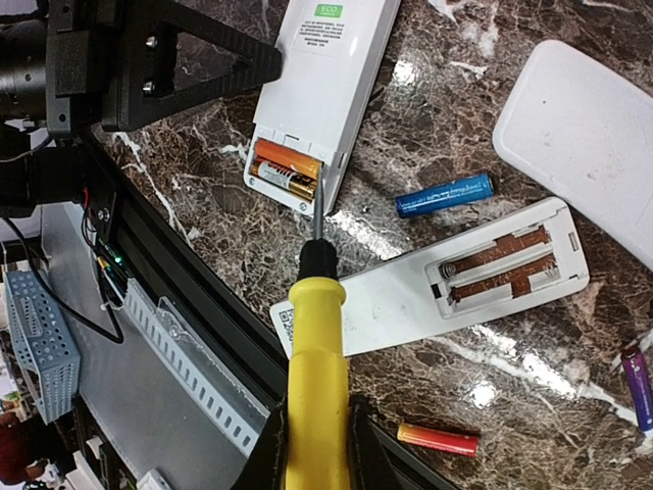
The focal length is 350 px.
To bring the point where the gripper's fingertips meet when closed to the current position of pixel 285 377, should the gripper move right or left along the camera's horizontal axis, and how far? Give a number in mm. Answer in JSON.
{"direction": "left", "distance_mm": 20}

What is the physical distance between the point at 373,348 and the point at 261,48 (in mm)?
149

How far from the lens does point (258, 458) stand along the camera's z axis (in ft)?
0.22

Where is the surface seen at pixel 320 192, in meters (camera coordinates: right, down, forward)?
(0.002, -0.022, 0.147)

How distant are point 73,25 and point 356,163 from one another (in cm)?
14.2

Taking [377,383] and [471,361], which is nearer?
[471,361]

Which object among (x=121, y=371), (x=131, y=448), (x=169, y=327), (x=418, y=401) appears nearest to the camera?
(x=418, y=401)

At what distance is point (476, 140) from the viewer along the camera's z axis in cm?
13.2

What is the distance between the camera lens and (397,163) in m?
0.15

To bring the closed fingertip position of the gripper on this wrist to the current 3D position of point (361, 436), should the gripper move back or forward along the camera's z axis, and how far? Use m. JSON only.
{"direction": "back", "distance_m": 0.021}

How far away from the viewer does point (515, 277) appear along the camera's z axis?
0.12 m

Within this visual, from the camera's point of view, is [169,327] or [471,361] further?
[169,327]

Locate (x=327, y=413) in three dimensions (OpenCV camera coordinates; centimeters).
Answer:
(0.3, 4.2, 8.1)

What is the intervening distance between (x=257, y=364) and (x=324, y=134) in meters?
0.15

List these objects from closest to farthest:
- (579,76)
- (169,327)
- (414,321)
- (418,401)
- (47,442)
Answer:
(579,76) < (414,321) < (418,401) < (169,327) < (47,442)

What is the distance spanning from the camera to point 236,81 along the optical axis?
0.15 metres

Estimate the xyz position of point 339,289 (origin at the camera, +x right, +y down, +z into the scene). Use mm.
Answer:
(7, 14, 110)

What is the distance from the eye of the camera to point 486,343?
0.14 m

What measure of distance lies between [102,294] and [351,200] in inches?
12.53

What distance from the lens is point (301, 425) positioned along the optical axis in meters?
0.08

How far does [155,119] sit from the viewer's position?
143 mm

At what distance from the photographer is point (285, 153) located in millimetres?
166

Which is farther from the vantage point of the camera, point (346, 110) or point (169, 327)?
point (169, 327)

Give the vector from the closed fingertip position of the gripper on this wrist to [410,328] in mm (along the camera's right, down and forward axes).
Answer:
(39, -18, 46)

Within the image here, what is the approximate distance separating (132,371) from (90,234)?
0.533 ft

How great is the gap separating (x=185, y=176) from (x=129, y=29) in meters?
0.13

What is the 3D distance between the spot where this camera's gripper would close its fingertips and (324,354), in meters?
0.02
